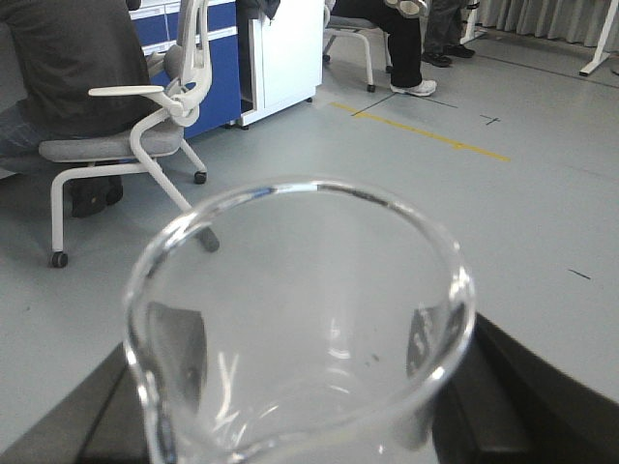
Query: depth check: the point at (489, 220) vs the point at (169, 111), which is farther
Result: The point at (489, 220) is the farther one.
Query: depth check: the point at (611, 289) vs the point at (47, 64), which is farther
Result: The point at (611, 289) is the farther one.
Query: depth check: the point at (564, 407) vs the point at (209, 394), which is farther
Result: The point at (209, 394) is the farther one.
